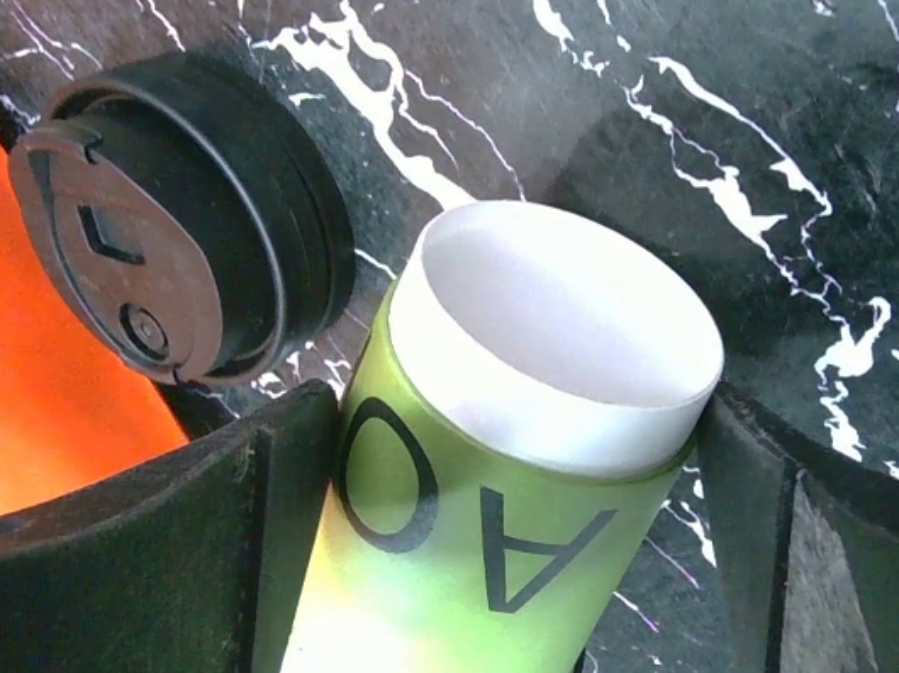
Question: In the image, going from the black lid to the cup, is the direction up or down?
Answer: down

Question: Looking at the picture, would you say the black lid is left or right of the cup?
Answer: left

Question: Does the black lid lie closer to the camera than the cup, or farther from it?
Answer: farther

